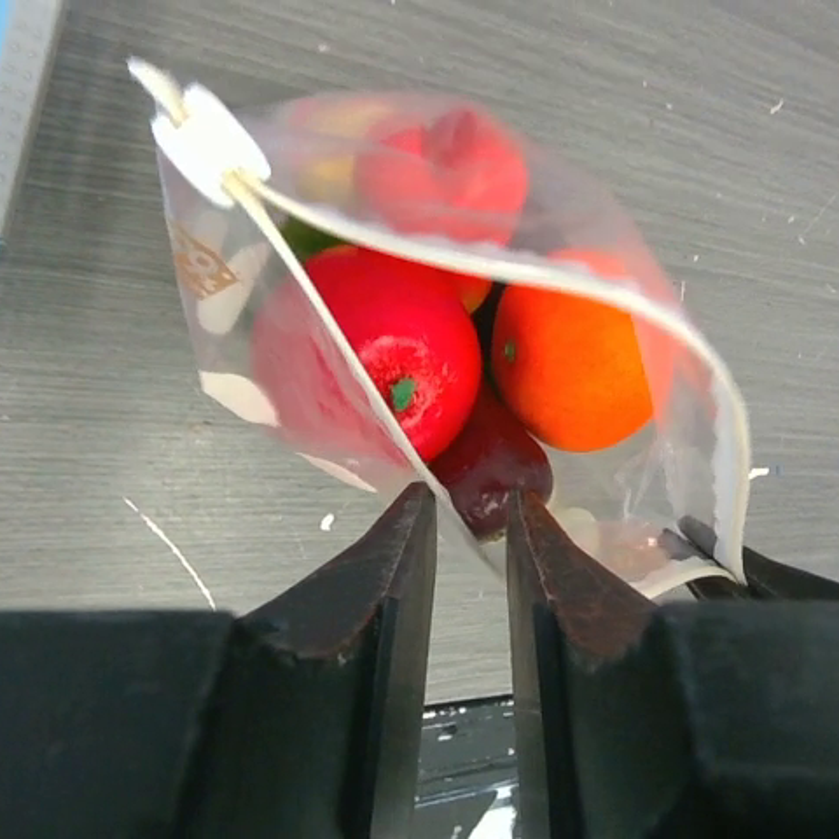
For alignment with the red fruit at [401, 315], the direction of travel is left.
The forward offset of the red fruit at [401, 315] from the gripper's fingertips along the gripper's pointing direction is 79 millimetres.
